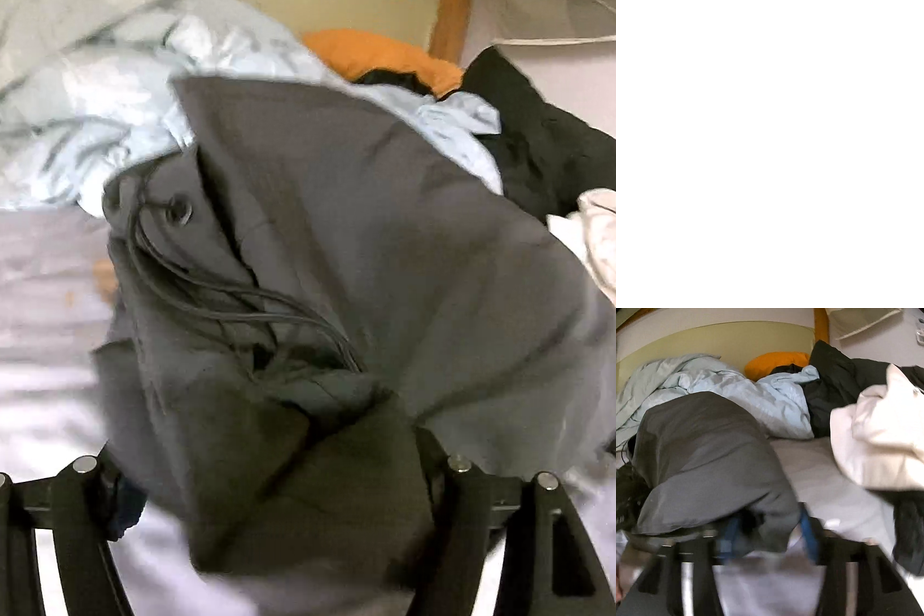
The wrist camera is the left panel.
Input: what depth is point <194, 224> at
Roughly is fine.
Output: 11 cm
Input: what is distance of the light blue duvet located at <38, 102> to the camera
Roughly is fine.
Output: 25 cm
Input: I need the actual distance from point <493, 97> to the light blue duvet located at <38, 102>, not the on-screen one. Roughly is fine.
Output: 66 cm
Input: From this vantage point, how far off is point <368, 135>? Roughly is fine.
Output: 16 cm
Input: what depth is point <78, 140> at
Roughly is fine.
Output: 28 cm
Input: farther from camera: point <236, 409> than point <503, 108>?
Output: No
